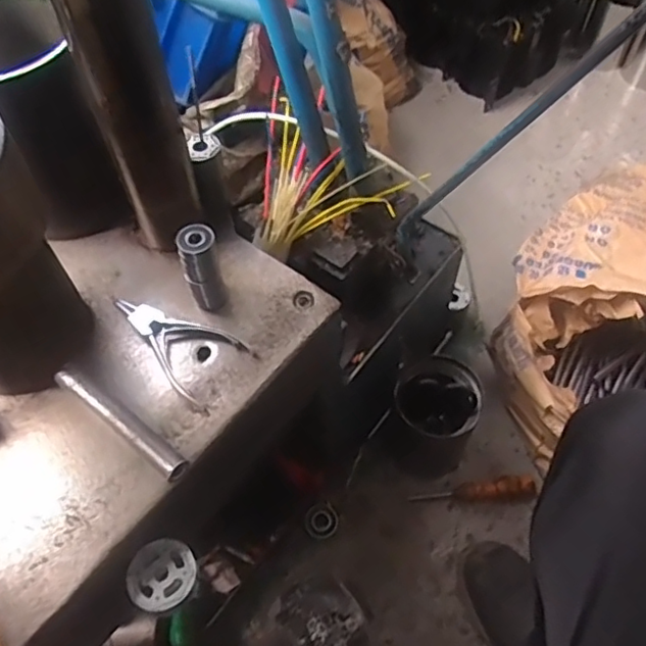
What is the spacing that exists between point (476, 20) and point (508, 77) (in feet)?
0.60

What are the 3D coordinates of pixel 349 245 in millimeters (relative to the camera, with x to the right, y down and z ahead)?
(31, -91, 709)

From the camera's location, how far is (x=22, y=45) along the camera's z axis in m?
0.57

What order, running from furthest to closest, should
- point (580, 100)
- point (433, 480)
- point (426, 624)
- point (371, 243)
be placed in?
point (580, 100), point (433, 480), point (426, 624), point (371, 243)

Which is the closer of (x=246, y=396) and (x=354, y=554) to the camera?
(x=246, y=396)

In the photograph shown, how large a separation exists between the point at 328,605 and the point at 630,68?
1358 millimetres

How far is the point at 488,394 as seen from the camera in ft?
3.21

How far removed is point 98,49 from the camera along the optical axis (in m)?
0.42

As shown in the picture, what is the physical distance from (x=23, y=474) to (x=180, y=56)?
1.814 ft

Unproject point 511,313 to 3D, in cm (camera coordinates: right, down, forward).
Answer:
(28.1, -1.4, 90.7)

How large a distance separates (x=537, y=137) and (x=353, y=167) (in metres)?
0.82

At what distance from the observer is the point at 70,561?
0.45 metres

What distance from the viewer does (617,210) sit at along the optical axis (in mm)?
950

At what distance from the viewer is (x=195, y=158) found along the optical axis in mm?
566

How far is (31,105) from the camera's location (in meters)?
0.55

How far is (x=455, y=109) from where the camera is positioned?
135.8 cm

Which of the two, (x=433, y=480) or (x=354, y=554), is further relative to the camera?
(x=433, y=480)

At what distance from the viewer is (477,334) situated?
3.431ft

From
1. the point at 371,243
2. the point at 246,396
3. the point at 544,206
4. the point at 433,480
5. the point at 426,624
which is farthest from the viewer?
the point at 544,206

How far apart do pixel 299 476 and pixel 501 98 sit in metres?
1.09

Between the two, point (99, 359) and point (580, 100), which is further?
point (580, 100)

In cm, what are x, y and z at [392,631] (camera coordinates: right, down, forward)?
(9.0, 40.1, 80.4)

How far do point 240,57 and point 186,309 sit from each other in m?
0.37
